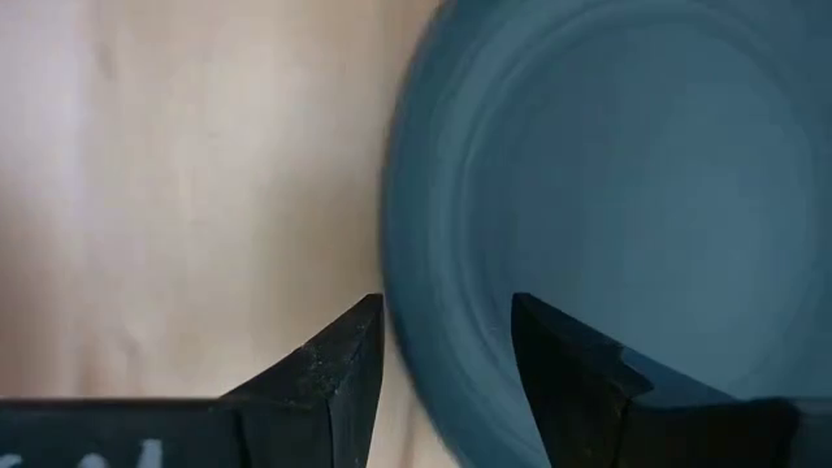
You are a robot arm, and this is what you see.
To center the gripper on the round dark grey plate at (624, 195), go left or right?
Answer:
Right!
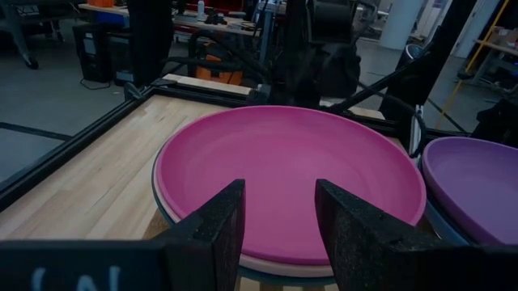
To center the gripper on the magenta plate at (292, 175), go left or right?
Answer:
Right!
